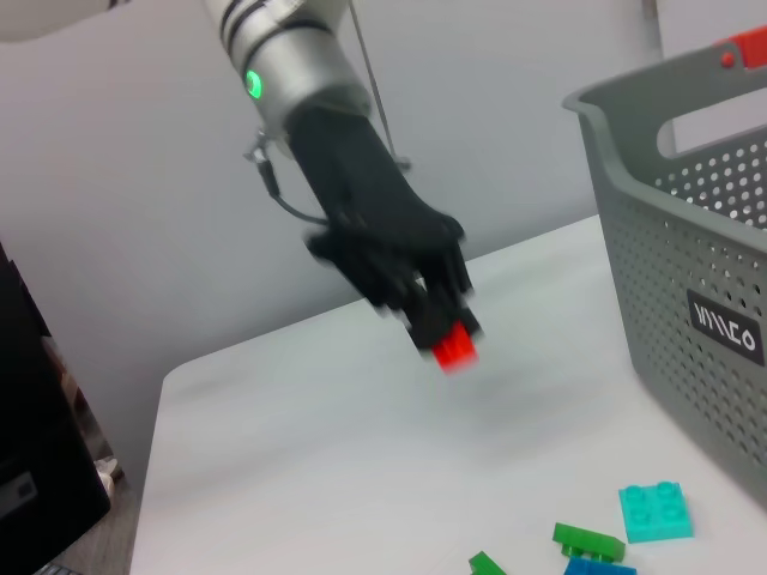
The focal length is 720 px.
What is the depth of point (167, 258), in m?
0.761
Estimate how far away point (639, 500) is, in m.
0.383
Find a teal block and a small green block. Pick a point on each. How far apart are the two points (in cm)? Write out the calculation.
Teal block: pixel (656, 515), depth ≈ 37.1 cm
Small green block: pixel (579, 542), depth ≈ 36.6 cm
Offset across the image ≈ 4.2 cm
Depth offset = 37.1 − 36.6 = 0.5 cm
Total distance = √(offset across the image² + depth offset²) = √(4.2² + 0.5²) = 4.2 cm
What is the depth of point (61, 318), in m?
0.759
